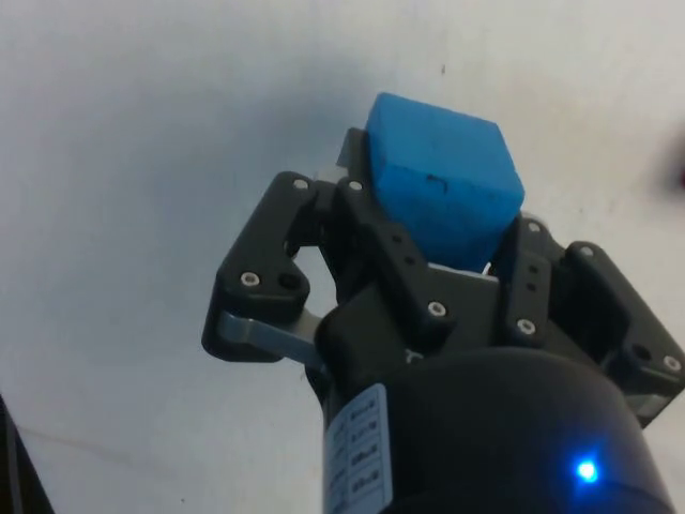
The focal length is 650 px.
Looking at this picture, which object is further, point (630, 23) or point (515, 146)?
point (515, 146)

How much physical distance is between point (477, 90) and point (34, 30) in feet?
0.70

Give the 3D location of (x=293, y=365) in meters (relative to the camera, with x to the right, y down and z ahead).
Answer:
(-0.037, 0.070, 0.471)

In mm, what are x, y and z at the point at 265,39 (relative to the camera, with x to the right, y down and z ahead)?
(-37, -109, 311)

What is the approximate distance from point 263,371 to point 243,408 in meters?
0.05

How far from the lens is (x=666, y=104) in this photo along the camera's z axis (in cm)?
33.6

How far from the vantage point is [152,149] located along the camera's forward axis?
350 mm

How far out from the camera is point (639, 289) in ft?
1.39

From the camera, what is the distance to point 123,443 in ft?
1.75

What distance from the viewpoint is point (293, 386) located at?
487mm

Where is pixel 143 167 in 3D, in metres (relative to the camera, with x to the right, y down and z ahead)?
(-0.110, -0.055, 0.358)

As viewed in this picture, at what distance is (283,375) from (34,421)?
0.20 m

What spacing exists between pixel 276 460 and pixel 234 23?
37.2 centimetres

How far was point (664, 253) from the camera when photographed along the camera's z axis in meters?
0.40

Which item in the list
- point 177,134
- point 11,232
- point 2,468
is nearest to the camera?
point 177,134

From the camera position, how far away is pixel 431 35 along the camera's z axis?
1.021 ft

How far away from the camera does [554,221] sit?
386 mm

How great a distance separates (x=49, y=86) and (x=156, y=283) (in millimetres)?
137

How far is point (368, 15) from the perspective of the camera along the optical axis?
0.998 ft

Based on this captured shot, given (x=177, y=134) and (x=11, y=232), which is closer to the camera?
(x=177, y=134)

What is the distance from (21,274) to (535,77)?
32.3 centimetres

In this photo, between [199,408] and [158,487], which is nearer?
[199,408]

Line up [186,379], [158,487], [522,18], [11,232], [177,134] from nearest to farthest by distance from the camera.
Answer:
[522,18]
[177,134]
[11,232]
[186,379]
[158,487]
